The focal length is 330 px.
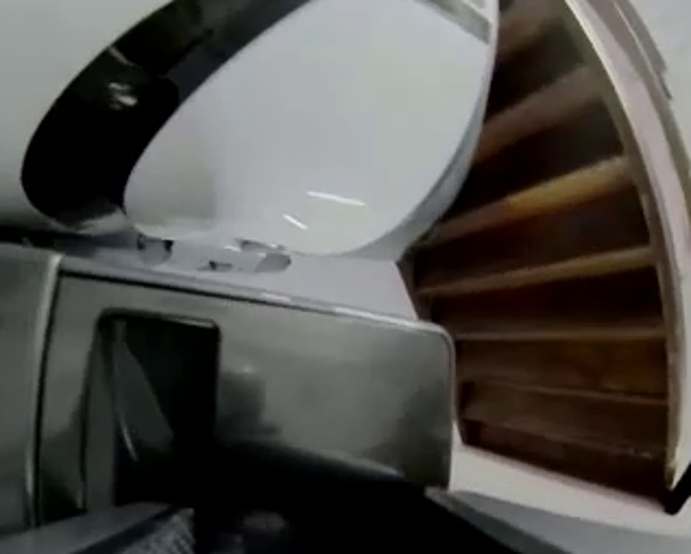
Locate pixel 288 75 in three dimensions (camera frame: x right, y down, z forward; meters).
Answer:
(-0.044, -0.175, 0.268)

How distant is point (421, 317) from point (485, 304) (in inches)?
15.05

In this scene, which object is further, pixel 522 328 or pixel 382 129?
pixel 522 328

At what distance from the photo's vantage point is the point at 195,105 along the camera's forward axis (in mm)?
241

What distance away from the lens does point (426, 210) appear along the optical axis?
1.320ft

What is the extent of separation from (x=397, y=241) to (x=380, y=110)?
17.7 cm

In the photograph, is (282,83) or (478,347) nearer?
(282,83)

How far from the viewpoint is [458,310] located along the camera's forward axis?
1706 millimetres

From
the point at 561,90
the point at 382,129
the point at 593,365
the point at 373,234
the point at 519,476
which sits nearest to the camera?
the point at 382,129

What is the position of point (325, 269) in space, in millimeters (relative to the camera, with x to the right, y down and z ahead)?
(-96, -39, 1631)

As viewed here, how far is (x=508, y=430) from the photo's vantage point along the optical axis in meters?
1.706

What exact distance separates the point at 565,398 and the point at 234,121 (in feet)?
5.636

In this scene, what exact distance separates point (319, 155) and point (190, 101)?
12.3 centimetres

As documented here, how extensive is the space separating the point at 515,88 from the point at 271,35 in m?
1.133

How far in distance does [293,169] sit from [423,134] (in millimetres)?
143

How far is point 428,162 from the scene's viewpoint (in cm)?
35.7

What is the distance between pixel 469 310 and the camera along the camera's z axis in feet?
5.392

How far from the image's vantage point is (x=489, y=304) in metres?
1.549

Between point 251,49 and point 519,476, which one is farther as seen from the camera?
point 519,476

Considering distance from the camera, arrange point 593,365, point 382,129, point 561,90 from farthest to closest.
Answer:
point 593,365 → point 561,90 → point 382,129

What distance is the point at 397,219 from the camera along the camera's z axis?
1.279ft

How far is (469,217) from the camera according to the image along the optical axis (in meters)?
1.392

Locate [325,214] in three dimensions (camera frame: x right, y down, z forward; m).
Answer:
(-0.021, -0.069, 0.364)
